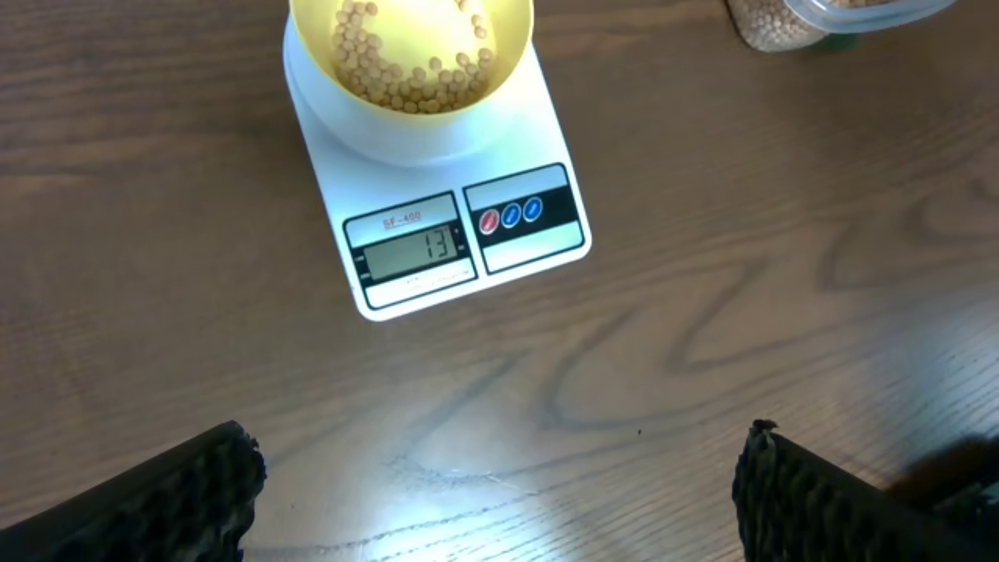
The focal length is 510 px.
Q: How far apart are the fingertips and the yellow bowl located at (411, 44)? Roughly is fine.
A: 26 cm.
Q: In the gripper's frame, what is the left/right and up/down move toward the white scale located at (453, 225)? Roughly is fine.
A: 3 cm left, then 3 cm down.
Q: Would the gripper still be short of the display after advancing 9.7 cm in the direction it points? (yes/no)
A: Yes.
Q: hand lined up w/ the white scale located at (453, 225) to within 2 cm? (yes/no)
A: No.
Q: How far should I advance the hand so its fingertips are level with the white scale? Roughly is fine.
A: 22 cm.
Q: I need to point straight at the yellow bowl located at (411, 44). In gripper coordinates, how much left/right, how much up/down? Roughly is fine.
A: 5 cm left, then 7 cm up.
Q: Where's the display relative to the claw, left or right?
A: Left.
